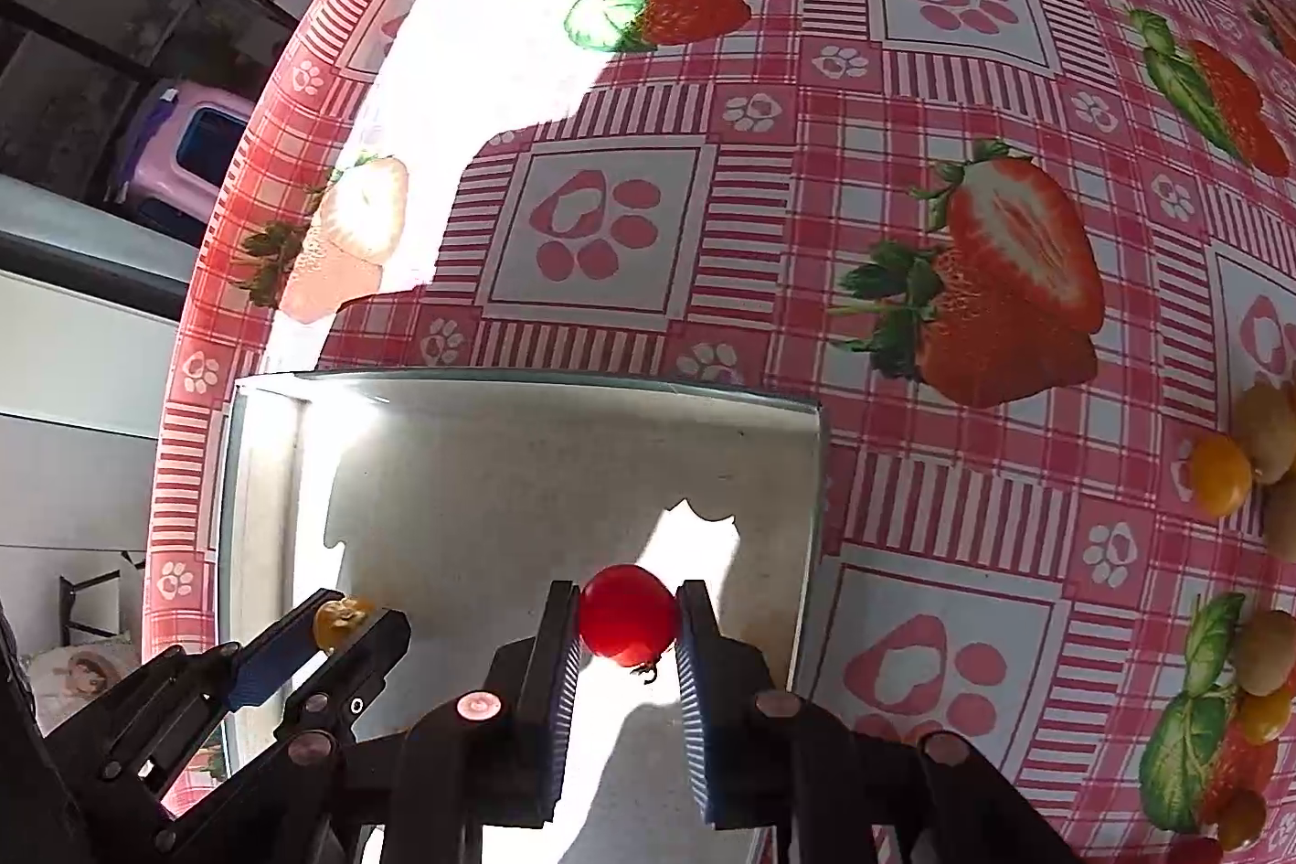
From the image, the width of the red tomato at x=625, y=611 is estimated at 21 millimeters.
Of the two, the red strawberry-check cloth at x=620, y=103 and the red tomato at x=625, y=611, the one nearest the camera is the red tomato.
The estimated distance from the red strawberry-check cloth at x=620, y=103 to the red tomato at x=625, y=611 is 174 millimeters.
